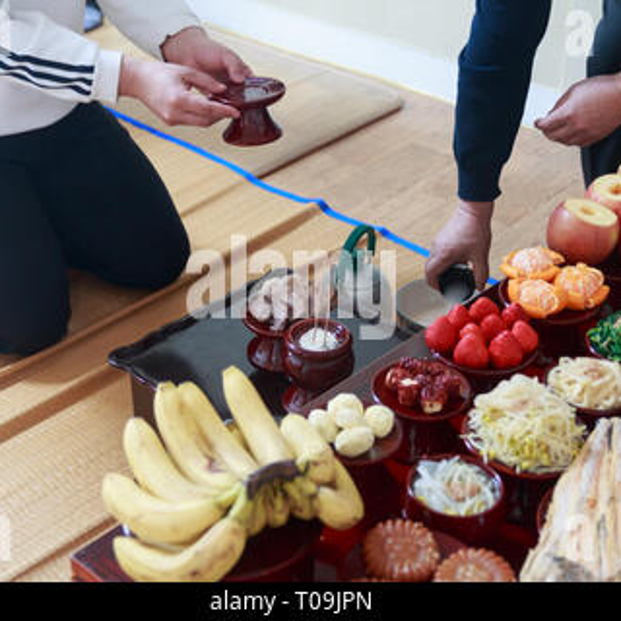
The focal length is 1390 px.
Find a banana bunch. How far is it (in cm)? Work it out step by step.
Location: (218, 482)
Endpoints: (109, 511), (332, 451)
Apparent size = √((332 - 109)² + (511 - 451)²) = 231 px
Actual size ≈ 25.2 cm
Depth = focal length × actual size / apparent size = 1390 × 25.2 / 231 = 151.6 cm
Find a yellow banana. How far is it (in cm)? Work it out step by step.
Location: (187, 559)
Endpoints: (121, 567), (245, 546)
Apparent size = √((245 - 121)² + (567 - 546)²) = 126 px
Actual size ≈ 13.1 cm
Depth = focal length × actual size / apparent size = 1390 × 13.1 / 126 = 144.5 cm
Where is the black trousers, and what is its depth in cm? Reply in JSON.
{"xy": [37, 222], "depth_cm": 262.3}
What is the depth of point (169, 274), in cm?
285.5
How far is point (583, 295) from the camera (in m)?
1.951
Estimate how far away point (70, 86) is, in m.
2.316
